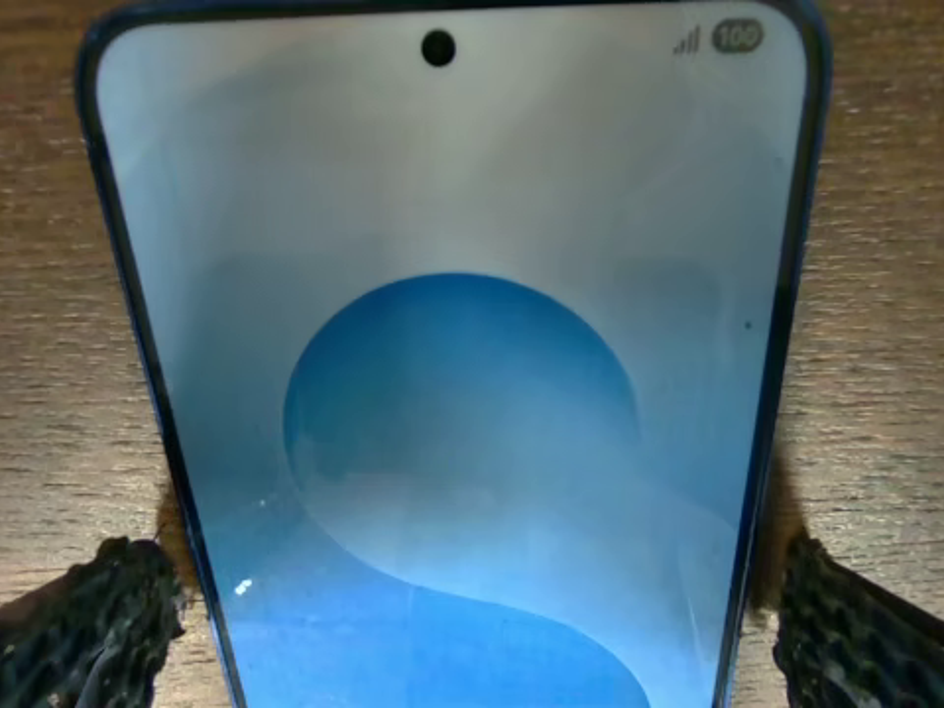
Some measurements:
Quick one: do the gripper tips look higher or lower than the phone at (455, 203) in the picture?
Lower

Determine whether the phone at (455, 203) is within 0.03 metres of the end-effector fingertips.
No

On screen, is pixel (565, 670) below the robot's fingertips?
Yes

